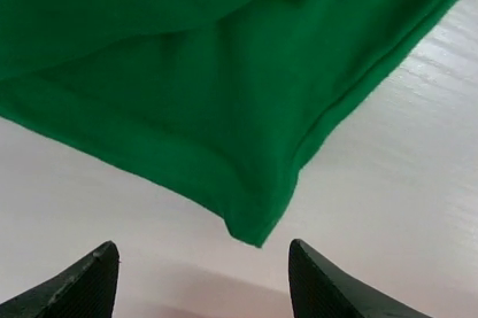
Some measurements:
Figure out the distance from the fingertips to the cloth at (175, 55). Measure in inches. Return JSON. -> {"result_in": 2.5}
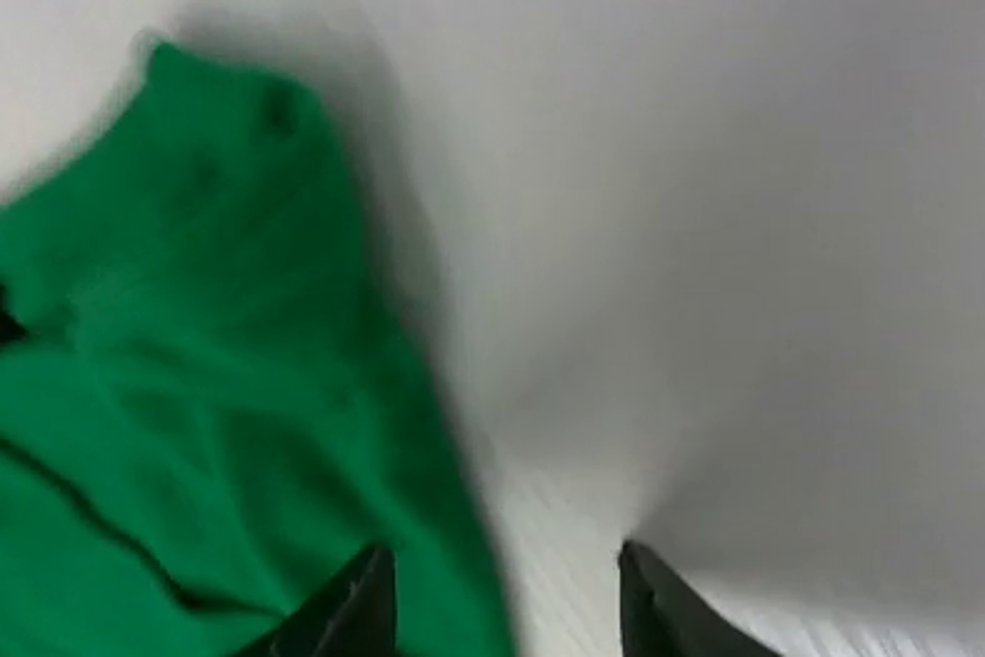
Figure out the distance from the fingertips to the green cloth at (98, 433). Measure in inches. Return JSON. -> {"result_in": 4.0}
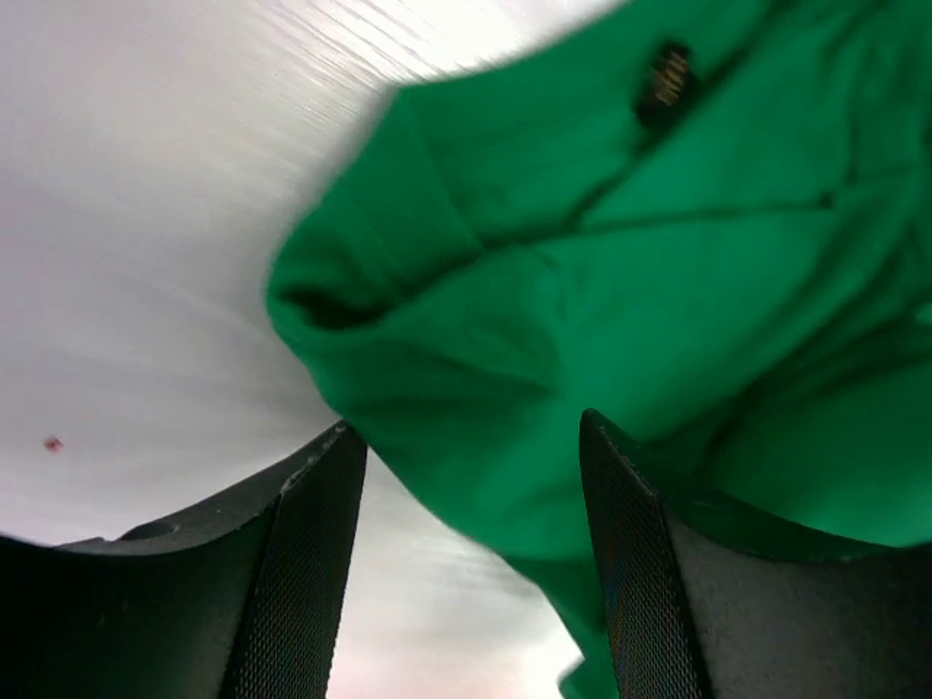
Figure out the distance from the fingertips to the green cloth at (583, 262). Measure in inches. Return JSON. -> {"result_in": 2.0}
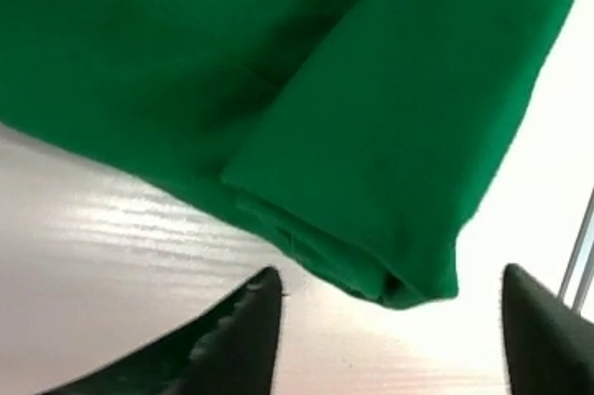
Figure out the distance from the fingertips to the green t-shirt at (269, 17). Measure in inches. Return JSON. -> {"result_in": 4.1}
